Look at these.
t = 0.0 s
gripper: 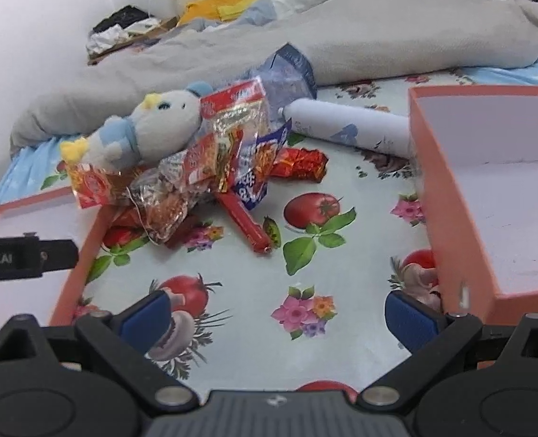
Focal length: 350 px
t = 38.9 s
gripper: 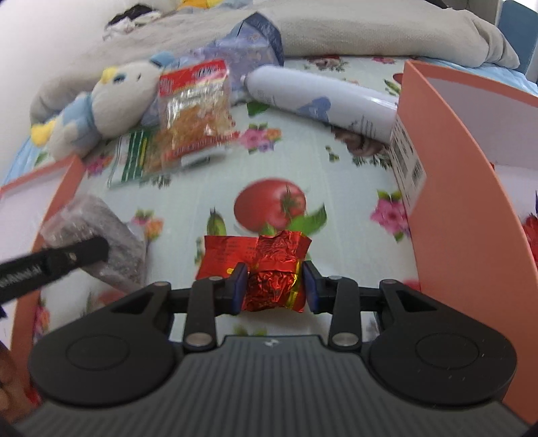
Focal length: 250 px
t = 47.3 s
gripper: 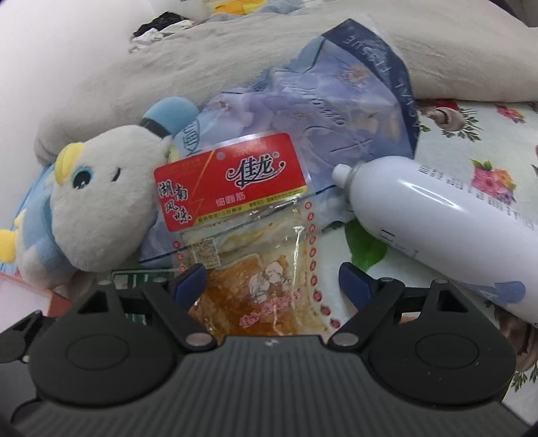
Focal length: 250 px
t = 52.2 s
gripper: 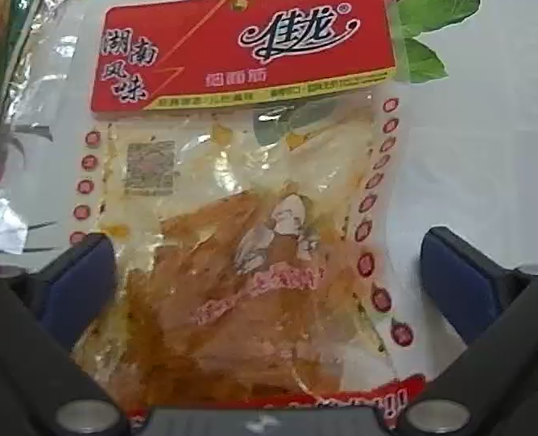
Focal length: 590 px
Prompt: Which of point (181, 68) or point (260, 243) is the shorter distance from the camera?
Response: point (260, 243)

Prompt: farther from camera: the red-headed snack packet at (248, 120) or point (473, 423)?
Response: the red-headed snack packet at (248, 120)

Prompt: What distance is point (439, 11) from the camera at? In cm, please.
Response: 21.5 centimetres

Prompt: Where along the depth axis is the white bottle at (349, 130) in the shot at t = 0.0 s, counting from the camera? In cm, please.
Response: 47.6 centimetres

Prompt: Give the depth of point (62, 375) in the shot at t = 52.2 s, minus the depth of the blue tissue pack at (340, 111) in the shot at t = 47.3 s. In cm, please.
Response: -9.5 centimetres

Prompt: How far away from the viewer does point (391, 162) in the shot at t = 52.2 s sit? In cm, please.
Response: 18.1 centimetres

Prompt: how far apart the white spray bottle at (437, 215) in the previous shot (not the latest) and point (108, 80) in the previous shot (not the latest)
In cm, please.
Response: 56.0 centimetres

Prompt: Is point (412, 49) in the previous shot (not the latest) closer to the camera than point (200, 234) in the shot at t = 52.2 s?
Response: no

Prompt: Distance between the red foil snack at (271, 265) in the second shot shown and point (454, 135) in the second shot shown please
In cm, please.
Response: 13.4 centimetres

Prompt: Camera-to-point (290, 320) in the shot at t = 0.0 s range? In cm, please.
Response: 31.3 centimetres

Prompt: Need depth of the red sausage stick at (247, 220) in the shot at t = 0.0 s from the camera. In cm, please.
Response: 39.5 centimetres

